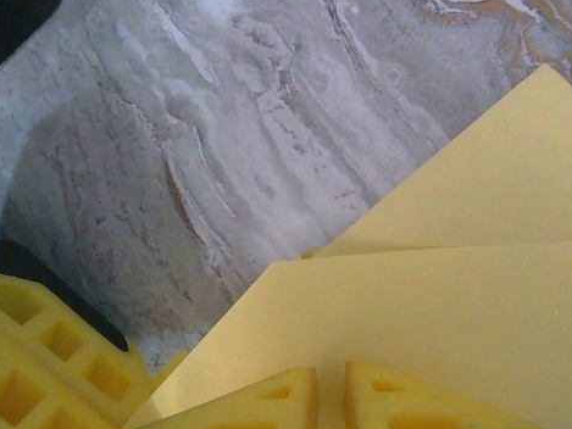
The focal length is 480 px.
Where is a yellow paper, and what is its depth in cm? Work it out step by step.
Location: (540, 171)
Endpoints: (499, 102), (508, 243)
Apparent size = √((508 − 499)² + (243 − 102)²) = 141 px
Real size ≈ 2.8 cm
Depth = focal length × real size ÷ apparent size = 480 × 2.8 ÷ 141 = 9.5 cm
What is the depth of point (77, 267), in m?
0.129
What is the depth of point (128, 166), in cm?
12.3
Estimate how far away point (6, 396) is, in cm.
8.5
